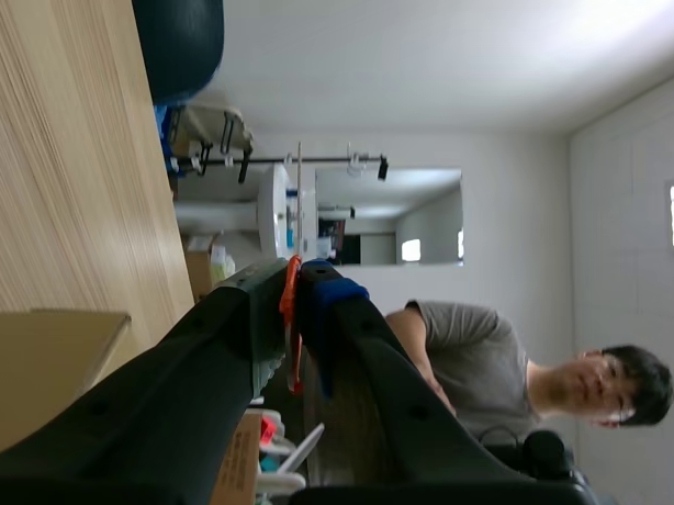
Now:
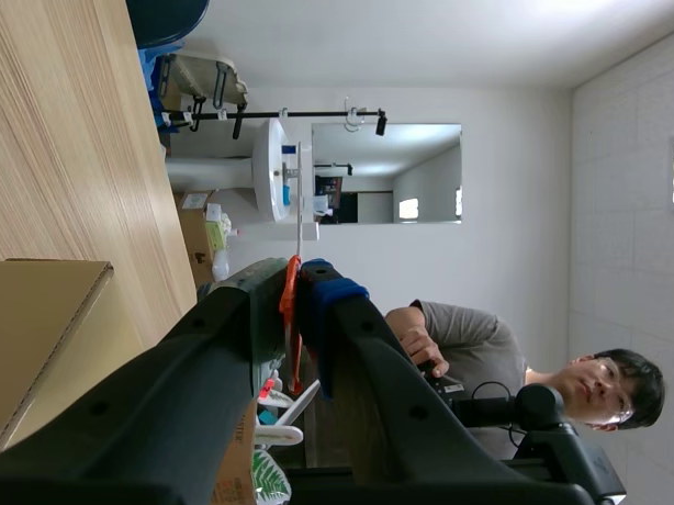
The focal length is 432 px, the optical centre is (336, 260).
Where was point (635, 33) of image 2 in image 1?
[624, 84]
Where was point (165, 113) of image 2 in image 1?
[173, 159]
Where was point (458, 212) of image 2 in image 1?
[460, 254]
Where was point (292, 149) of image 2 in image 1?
[295, 193]
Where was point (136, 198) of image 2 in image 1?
[146, 244]
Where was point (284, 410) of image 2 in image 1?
[287, 456]
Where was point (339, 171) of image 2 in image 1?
[342, 214]
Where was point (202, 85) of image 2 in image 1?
[210, 132]
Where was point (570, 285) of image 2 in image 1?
[575, 327]
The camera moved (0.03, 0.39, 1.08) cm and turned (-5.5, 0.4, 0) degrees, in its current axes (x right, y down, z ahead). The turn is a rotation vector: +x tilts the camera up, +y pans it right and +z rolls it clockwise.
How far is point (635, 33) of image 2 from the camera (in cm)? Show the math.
Same point in image 1: (624, 84)
Lens distortion: small
With the camera's turn undone = (624, 84) rotated by (5.5, -0.4, 0) degrees = (633, 35)
Disparity in x = 633 - 635 = -2 px, too small to triangulate
Estimated depth ≈ 179.6 cm
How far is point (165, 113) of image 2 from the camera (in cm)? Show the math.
Same point in image 1: (173, 159)
Lens distortion: small
With the camera's turn undone = (173, 159) rotated by (5.5, -0.4, 0) degrees = (165, 114)
Disparity in y = 114 - 113 = 1 px, too small to triangulate
Estimated depth ≈ 172.1 cm
